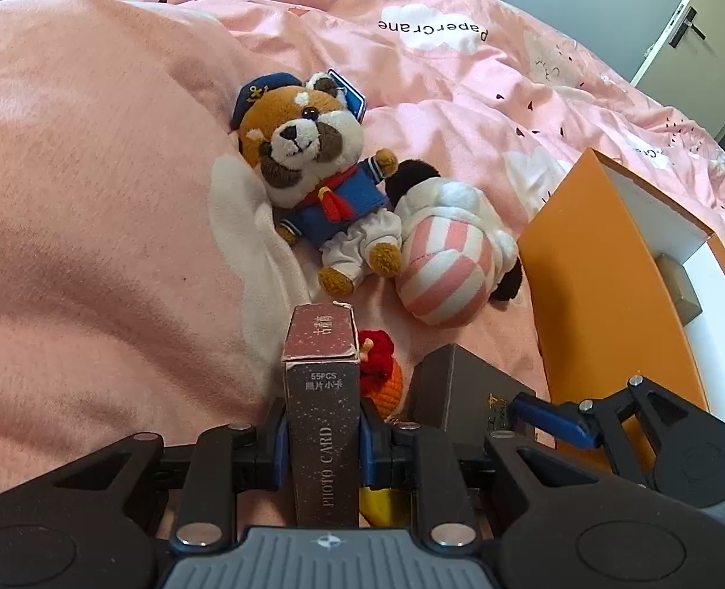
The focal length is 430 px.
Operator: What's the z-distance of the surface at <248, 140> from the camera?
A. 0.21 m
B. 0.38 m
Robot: A.
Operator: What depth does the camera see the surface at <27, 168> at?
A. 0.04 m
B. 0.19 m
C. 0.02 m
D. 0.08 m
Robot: D.
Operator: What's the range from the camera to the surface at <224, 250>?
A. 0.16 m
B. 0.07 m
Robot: A.
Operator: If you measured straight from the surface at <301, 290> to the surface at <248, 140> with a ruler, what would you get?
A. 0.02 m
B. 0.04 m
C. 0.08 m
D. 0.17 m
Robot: C.
